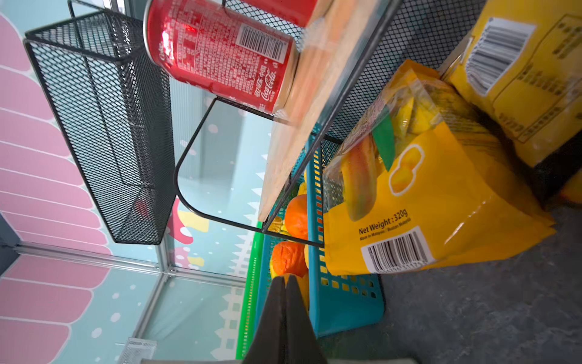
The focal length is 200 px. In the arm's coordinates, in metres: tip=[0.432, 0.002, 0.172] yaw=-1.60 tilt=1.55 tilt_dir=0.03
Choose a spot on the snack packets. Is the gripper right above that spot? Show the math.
Snack packets: at (425, 195)
Spot straight below the gripper: (538, 342)
Error right in the image: about 0.046 m, ignoring height (the point only appears left of the landing spot because of the viewpoint)
Error up in the image: about 0.042 m
Image right, in the arm's axes = (cos(yaw), sin(yaw)) = (cos(-1.60), sin(-1.60)) = (-0.029, -1.000)
Image up, in the arm's axes = (-sin(yaw), cos(yaw)) = (1.000, -0.029)
Move = error right * image right + error up * image up = 0.046 * (-0.029, -1.000) + 0.042 * (1.000, -0.029) = (0.041, -0.047) m
New position = tip + move = (0.432, 0.002) + (0.041, -0.047) = (0.473, -0.045) m
Distance to move = sqrt(0.041^2 + (-0.047)^2) = 0.062 m
Lined up (within 0.02 m)? 0.062 >= 0.02, so no
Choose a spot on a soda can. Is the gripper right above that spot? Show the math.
Soda can: at (221, 53)
Spot straight below the gripper: (538, 342)
Error right in the image: about 0.068 m, ignoring height (the point only appears left of the landing spot because of the viewpoint)
Error up in the image: about 0.122 m
Image right, in the arm's axes = (cos(yaw), sin(yaw)) = (cos(-1.60), sin(-1.60)) = (-0.029, -1.000)
Image up, in the arm's axes = (-sin(yaw), cos(yaw)) = (1.000, -0.029)
Move = error right * image right + error up * image up = 0.068 * (-0.029, -1.000) + 0.122 * (1.000, -0.029) = (0.120, -0.072) m
New position = tip + move = (0.432, 0.002) + (0.120, -0.072) = (0.552, -0.070) m
Distance to move = sqrt(0.120^2 + (-0.072)^2) = 0.140 m
Lined up (within 0.02 m)? 0.140 >= 0.02, so no
